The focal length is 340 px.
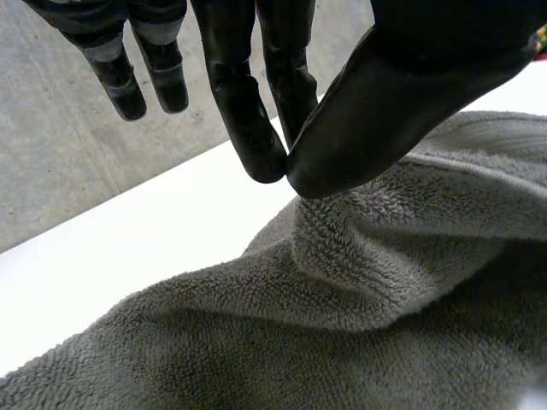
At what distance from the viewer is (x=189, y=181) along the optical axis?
1.858ft

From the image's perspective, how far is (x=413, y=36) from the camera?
2.37 inches

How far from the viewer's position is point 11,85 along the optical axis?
50.6cm

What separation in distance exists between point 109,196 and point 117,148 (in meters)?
0.091

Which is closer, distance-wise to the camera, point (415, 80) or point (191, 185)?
point (415, 80)

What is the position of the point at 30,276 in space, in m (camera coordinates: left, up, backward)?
(0.301, -0.085, -0.411)

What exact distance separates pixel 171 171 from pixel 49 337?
1.401 ft

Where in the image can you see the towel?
[359, 289]

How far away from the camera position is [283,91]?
0.463ft

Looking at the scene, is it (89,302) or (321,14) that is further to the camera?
(321,14)

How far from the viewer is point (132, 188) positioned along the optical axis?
25.00 inches

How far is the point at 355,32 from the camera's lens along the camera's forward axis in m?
0.934

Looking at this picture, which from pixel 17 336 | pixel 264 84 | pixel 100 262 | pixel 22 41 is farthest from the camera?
pixel 264 84

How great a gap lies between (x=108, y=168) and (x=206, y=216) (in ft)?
1.019

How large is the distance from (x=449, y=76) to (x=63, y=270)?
17.77 inches

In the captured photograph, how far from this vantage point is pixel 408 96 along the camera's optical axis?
0.221 feet

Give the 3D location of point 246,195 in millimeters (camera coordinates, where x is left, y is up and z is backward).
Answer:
(35, 16, -428)

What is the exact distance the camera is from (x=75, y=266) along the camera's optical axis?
397 millimetres
